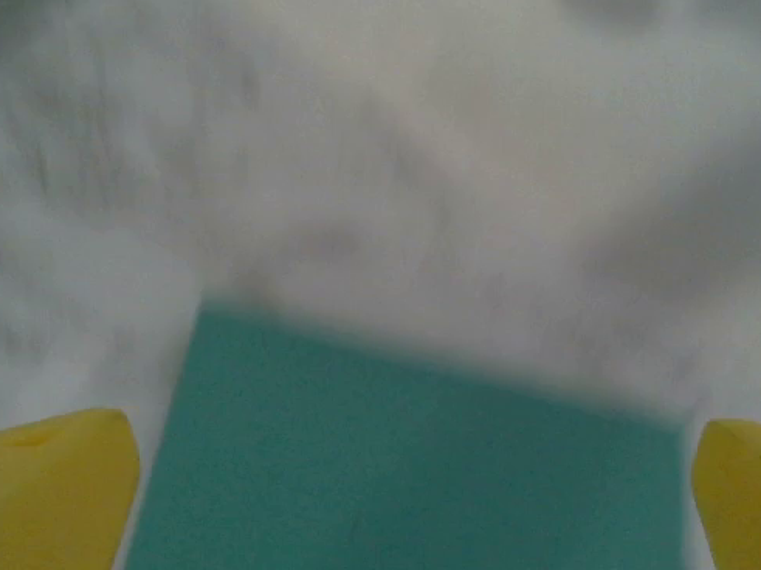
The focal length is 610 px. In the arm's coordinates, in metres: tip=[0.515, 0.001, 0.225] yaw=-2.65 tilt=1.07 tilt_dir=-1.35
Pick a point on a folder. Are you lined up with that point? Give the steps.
Folder: pixel (413, 493)
Where the gripper would land, going straight down: (205, 526)
Offset right in the image ≈ 0.100 m
Offset up in the image ≈ 0.020 m
Image right, in the arm's axes = (cos(yaw), sin(yaw)) = (cos(-2.65), sin(-2.65)) = (-0.882, -0.472)
Image up, in the arm's axes = (-sin(yaw), cos(yaw)) = (0.472, -0.882)
Move = offset right · image right + offset up · image up = 0.100 · (-0.882, -0.472) + 0.020 · (0.472, -0.882) = (-0.079, -0.065) m
New position = tip + move = (0.515, 0.001) + (-0.079, -0.065) = (0.436, -0.064) m
Distance to move = √((-0.079)² + (-0.065)²) = 0.102 m
Lined up (within 0.02 m)? 0.102 ≥ 0.02, so no
